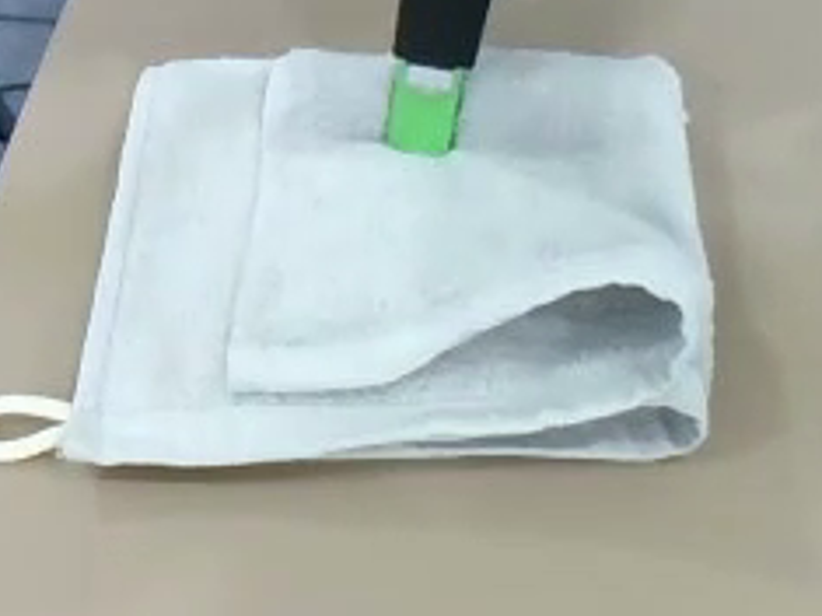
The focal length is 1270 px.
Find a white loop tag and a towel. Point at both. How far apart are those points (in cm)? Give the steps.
White loop tag: pixel (15, 407), depth ≈ 38.9 cm
Towel: pixel (320, 288), depth ≈ 41.0 cm
Offset in the image plane ≈ 10.4 cm
Depth offset = 41.0 - 38.9 = 2.1 cm
Total distance = sqrt(offset in the image plane^2 + depth offset^2) = sqrt(10.4^2 + 2.1^2) = 10.6 cm
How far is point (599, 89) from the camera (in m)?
0.46
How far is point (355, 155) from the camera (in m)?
0.44
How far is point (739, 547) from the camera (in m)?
0.37
